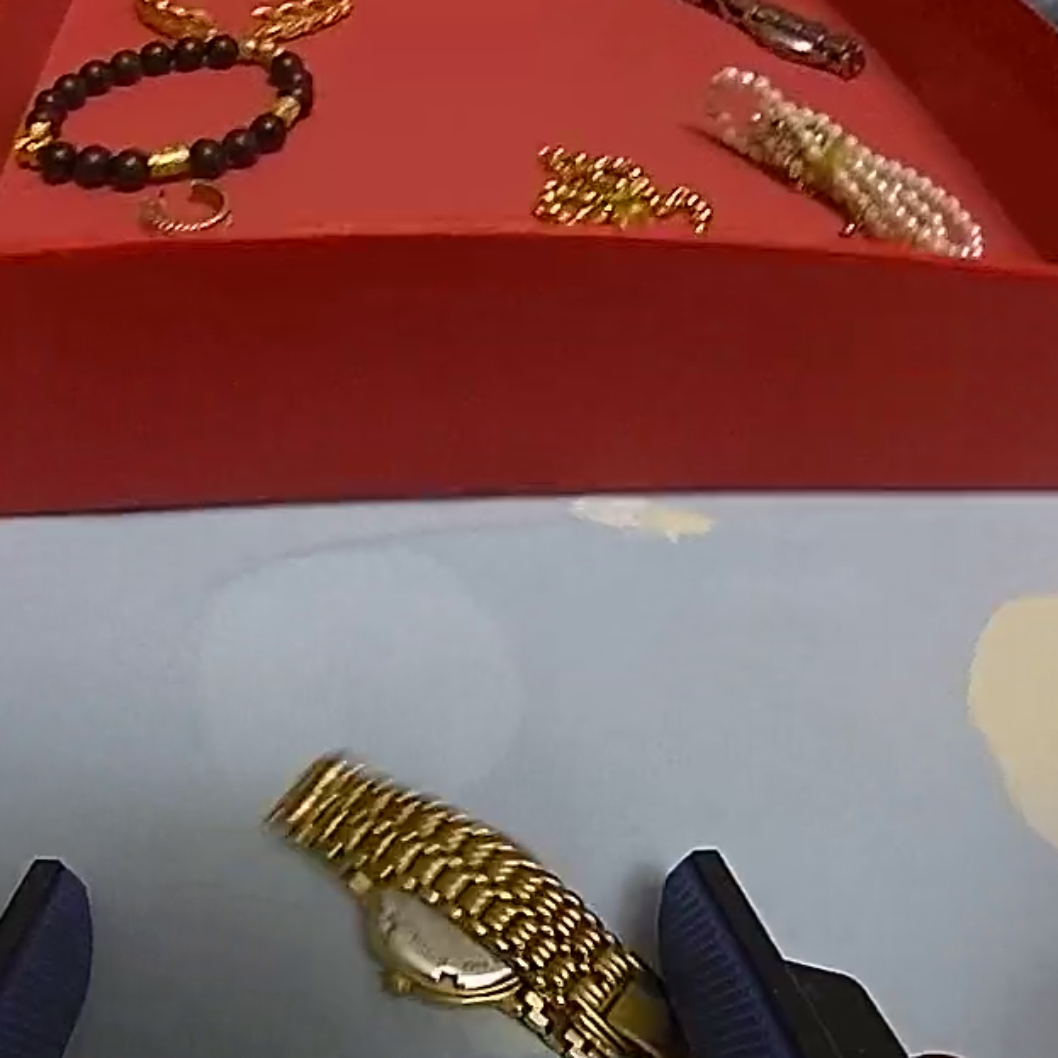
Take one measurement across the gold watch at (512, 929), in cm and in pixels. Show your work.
Real size ~ 1.8 cm
Edge pixels: (474, 1007), (544, 867)
Size in pixels = sqrt((544 - 474)**2 + (1007 - 867)**2) = 157 px
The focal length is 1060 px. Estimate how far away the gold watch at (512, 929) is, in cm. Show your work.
Depth = focal length * real size / size in pixels = 1060 * 1.8 / 157 = 12.2 cm
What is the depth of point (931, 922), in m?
0.121
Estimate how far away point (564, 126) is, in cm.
21.7
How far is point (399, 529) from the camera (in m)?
0.153
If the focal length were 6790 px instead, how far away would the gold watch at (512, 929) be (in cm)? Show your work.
Depth = focal length * real size / size in pixels = 6790 * 1.8 / 157 = 77.8 cm
